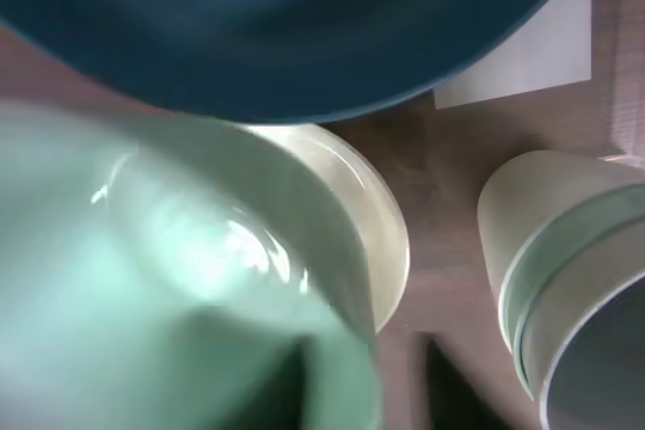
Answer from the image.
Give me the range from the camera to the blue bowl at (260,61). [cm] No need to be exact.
~14 centimeters.
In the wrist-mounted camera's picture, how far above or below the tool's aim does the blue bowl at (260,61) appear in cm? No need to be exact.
Up by 6 centimeters.
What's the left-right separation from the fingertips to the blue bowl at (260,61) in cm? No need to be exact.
Left by 4 centimeters.
